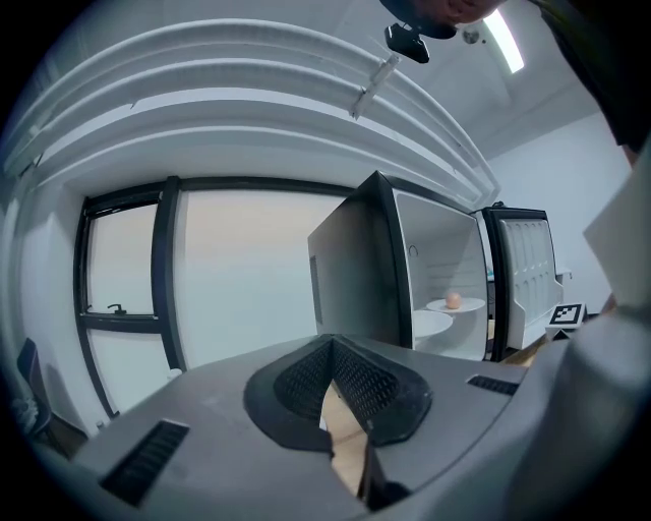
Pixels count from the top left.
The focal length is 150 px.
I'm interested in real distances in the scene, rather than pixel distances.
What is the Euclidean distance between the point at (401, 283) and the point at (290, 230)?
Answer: About 89.8 cm apart.
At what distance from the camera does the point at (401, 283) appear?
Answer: Close to 17.1 cm.
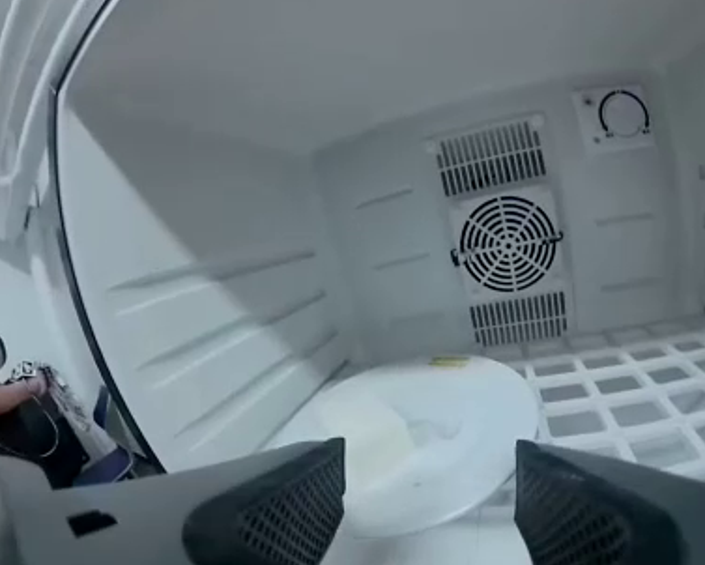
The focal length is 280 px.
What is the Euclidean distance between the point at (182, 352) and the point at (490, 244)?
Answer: About 23.1 cm apart.
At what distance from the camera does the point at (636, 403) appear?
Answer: Close to 9.2 cm.
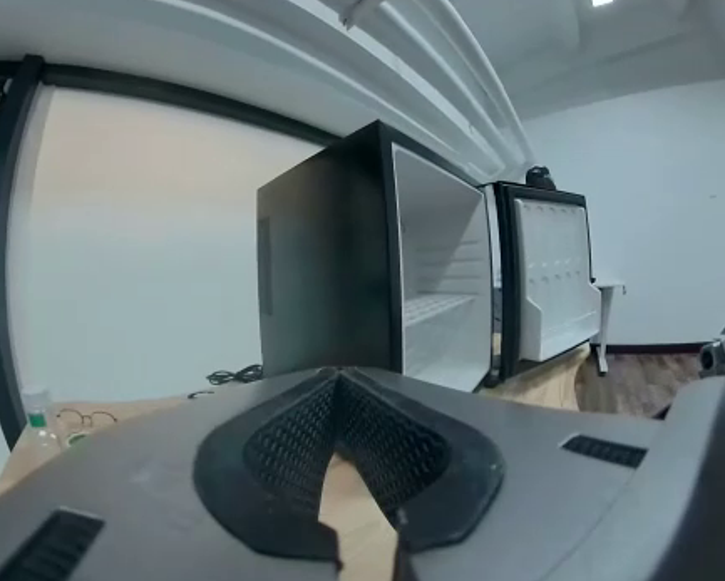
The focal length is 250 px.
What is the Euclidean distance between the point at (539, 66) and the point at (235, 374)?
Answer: About 378.1 cm apart.
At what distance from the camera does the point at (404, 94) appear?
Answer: Close to 117.6 cm.
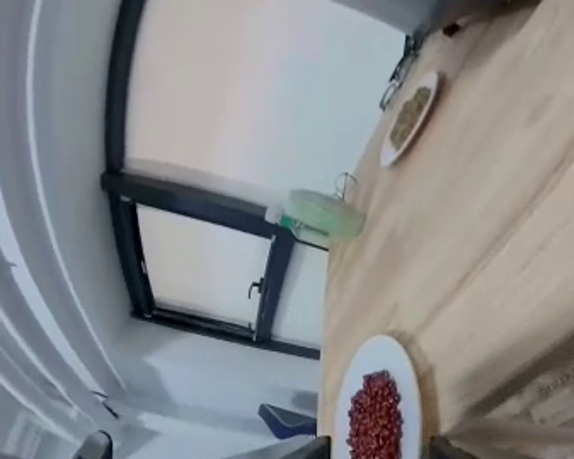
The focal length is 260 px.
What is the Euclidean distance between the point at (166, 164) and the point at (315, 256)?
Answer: About 79.3 cm apart.
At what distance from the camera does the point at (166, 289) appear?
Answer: Close to 157.6 cm.
